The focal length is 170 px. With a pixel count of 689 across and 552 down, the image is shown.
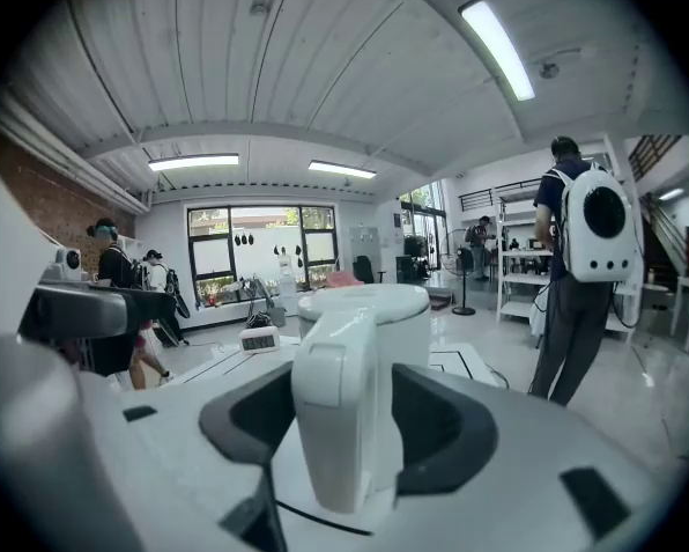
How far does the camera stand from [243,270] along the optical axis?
365.3 cm

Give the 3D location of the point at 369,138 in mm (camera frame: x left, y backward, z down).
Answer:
(-370, -2239, -2075)

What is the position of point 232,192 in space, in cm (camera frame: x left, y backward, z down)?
(233.4, -312.5, -176.1)

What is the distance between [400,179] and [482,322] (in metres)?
3.460

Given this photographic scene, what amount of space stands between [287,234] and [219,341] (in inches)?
108.19

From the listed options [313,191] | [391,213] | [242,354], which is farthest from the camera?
[391,213]

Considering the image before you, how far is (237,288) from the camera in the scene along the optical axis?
3.395 metres

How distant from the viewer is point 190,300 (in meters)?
2.997

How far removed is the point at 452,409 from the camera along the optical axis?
5.5cm

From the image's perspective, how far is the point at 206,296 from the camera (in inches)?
129.43

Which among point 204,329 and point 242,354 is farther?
point 204,329

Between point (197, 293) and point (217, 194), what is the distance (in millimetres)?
2151

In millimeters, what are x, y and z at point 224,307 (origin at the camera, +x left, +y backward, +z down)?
(2548, -3270, 651)

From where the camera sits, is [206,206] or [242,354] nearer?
[242,354]

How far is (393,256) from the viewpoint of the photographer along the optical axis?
4.647 m

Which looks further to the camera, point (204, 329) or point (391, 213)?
point (391, 213)

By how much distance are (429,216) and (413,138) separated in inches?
142.11

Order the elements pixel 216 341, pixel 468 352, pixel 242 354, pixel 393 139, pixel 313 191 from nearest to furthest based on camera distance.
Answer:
1. pixel 468 352
2. pixel 242 354
3. pixel 393 139
4. pixel 216 341
5. pixel 313 191

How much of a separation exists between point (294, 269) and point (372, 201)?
9.405 feet

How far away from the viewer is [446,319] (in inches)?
96.41

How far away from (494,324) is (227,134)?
426.1cm

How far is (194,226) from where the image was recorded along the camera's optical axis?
3058 mm

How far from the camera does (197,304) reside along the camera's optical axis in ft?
10.163
